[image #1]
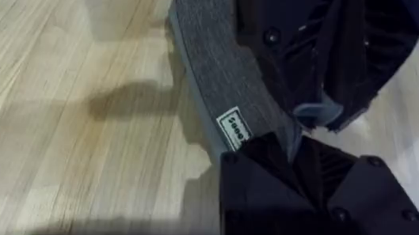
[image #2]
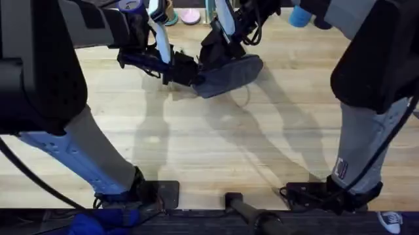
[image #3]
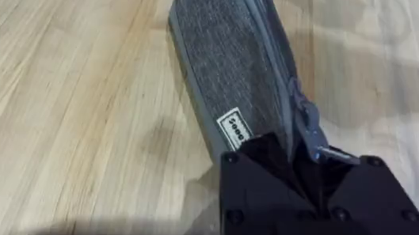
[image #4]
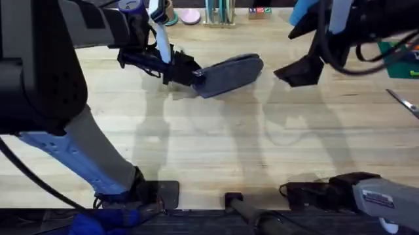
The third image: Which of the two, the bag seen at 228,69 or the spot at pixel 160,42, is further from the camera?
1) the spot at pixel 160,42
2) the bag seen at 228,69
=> 1
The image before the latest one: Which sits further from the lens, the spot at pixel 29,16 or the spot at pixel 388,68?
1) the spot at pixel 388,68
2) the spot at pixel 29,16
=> 1
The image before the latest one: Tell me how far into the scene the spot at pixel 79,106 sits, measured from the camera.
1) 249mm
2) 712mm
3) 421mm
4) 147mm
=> 1
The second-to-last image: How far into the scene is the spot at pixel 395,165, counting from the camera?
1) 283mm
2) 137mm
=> 1
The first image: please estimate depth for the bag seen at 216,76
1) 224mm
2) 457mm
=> 1
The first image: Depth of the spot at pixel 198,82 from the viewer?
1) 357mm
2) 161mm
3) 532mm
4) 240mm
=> 4
